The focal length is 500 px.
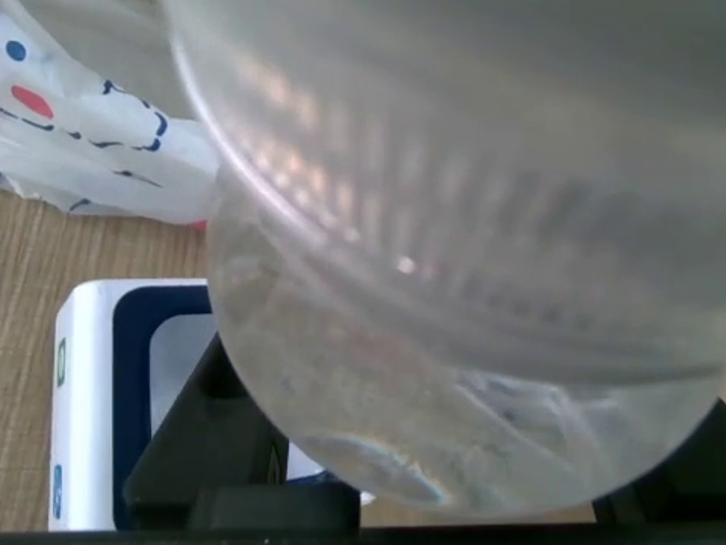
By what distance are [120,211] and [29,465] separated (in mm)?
113

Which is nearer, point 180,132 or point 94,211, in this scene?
point 180,132

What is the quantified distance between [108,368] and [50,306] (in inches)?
2.67

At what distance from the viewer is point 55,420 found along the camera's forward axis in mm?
193

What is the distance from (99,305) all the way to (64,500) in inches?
2.58

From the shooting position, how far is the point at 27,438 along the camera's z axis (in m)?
0.201

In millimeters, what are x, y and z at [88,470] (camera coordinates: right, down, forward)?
(-89, 64, 162)

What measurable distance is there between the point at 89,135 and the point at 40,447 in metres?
0.126

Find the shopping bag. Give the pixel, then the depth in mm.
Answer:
(27,106), 178 mm

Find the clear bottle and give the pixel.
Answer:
[466,226]

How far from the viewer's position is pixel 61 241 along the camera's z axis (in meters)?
0.229

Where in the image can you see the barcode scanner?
[118,397]

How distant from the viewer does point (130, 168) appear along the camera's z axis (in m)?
0.199

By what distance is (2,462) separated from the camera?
19.4 centimetres

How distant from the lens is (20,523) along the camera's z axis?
0.628 ft

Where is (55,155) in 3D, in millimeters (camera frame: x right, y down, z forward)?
(-120, -46, 196)

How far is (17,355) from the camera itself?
0.681 ft

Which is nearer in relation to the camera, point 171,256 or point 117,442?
point 117,442

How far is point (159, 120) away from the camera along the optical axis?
0.597 ft
